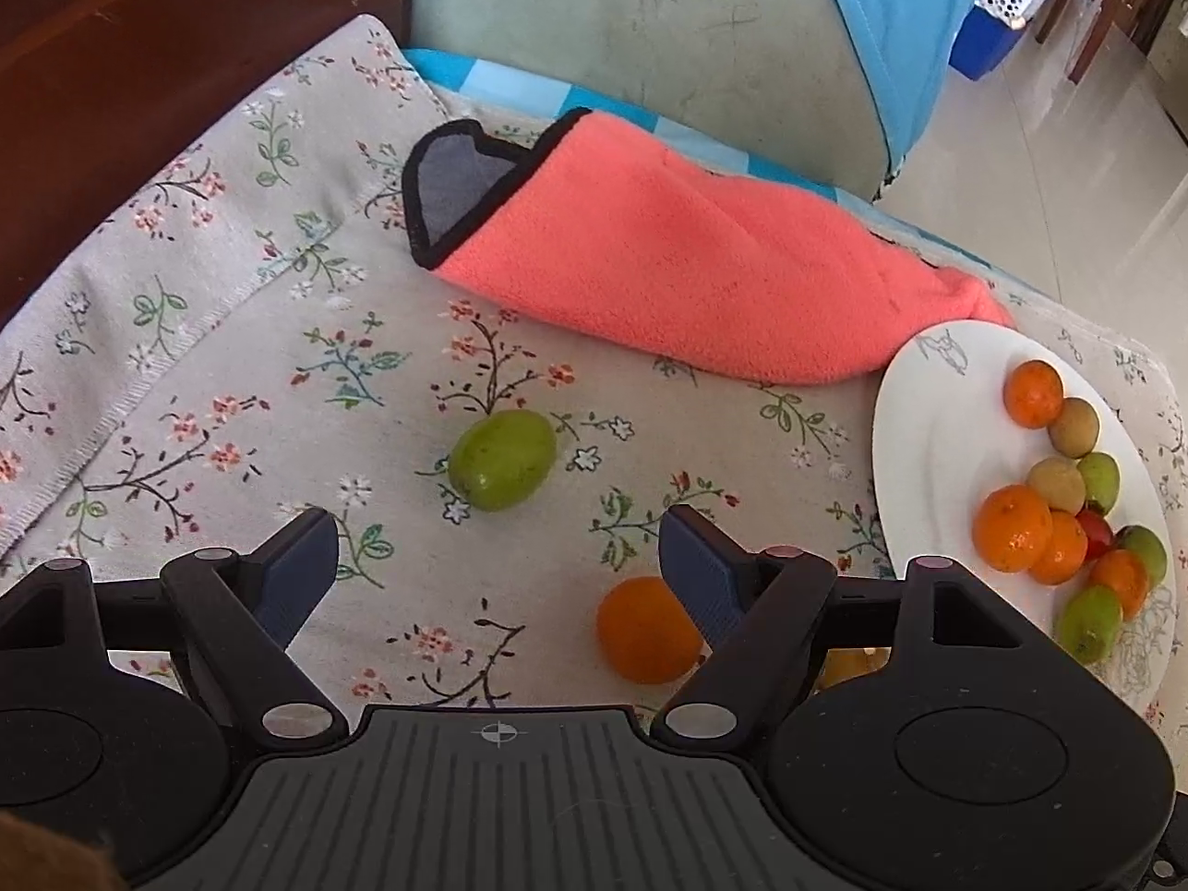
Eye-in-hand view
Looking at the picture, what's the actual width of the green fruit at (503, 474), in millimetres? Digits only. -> 36
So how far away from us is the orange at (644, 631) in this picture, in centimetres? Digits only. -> 17.6
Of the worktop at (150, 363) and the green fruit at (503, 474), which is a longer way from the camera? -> worktop
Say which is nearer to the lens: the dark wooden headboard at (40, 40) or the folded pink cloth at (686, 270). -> dark wooden headboard
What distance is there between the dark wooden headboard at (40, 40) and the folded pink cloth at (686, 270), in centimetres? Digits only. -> 25.3
